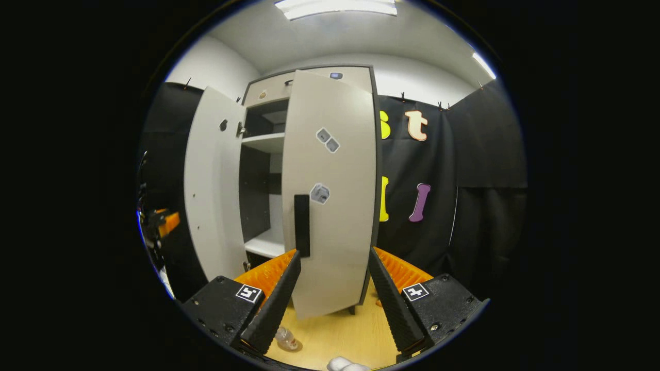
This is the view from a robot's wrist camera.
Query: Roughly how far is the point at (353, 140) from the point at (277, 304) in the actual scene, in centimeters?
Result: 37.7 cm
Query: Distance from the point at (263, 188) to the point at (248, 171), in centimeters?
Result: 11.4 cm
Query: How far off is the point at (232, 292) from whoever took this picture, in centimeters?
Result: 5.7 cm
